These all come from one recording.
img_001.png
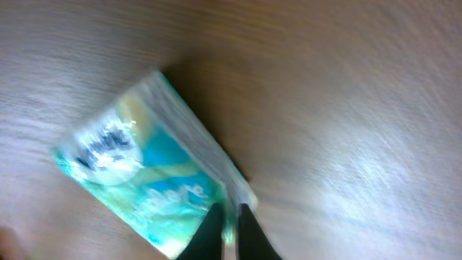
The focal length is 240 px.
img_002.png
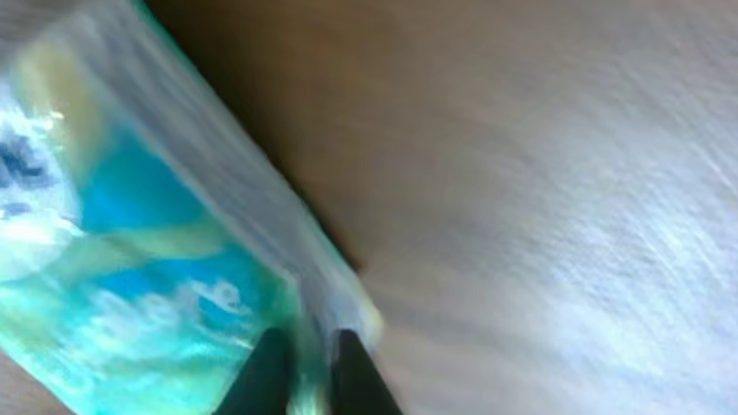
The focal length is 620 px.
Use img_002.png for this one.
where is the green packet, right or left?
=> left
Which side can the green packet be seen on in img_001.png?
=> left
